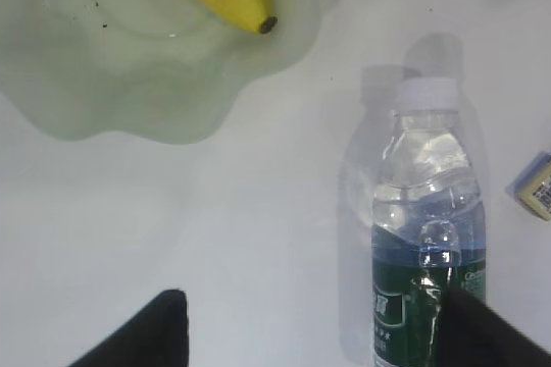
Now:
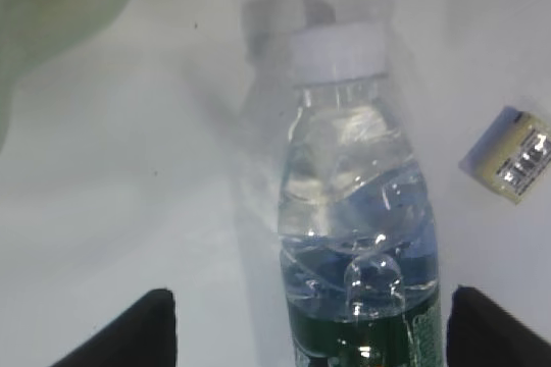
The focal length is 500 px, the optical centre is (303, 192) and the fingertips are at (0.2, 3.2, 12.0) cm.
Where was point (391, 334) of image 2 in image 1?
[449, 279]
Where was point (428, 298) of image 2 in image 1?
[477, 262]
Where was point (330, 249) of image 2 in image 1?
[409, 216]
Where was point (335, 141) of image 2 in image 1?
[420, 148]
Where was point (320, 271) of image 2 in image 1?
[401, 230]
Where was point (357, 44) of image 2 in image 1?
[439, 88]
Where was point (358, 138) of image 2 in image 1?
[435, 149]
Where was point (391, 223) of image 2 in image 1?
[454, 204]
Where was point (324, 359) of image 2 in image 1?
[399, 296]
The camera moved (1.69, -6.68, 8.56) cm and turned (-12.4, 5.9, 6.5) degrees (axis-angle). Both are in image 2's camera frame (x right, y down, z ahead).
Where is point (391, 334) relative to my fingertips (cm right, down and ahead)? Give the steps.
Match in image 1: (449, 279)
Lens distortion: small
Corrected for the turn = (449, 279) rotated by (12.4, -5.9, -6.5) degrees = (396, 156)
Disparity in y = 156 − 334 = -178 px
Pixels from centre = 156 − 192 = -36 px
Depth = (focal length × move down − pixels from centre × move ahead) ÷ disparity = (500 × (-6.68) − (-36) × 8.56) ÷ (-178) = (-3340 − (-308.16)) ÷ (-178) = -3031.84 ÷ (-178) = 17.0 cm
Right of the camera = (x − centre x) × depth ÷ focal length = (391 − 303) × 17.0 ÷ 500 = 3.0 cm
Down from the camera = (y − centre y) × depth ÷ focal length = (334 − 192) × 17.0 ÷ 500 = 4.8 cm
Offset = (right, down, depth) − fingertips = (3.0, 4.8, 17.0) − (0.2, 3.2, 12.0) = (2.8, 1.6, 5.0) cm
Between the fingers? no
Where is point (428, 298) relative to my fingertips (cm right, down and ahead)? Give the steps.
Match in image 1: (477, 262)
Lens distortion: small
Corrected for the turn = (477, 262) rotated by (12.4, -5.9, -6.5) degrees = (421, 136)
Disparity in y = 136 − 298 = -162 px
Pixels from centre = 136 − 192 = -56 px
Depth = (focal length × move down − pixels from centre × move ahead) ÷ disparity = (500 × (-6.68) − (-56) × 8.56) ÷ (-162) = (-3340 − (-479.36)) ÷ (-162) = -2860.64 ÷ (-162) = 17.7 cm
Right of the camera = (x − centre x) × depth ÷ focal length = (428 − 303) × 17.7 ÷ 500 = 4.4 cm
Down from the camera = (y − centre y) × depth ÷ focal length = (298 − 192) × 17.7 ÷ 500 = 3.8 cm
Offset = (right, down, depth) − fingertips = (4.4, 3.8, 17.7) − (0.2, 3.2, 12.0) = (4.2, 0.6, 5.7) cm
Between the fingers? no
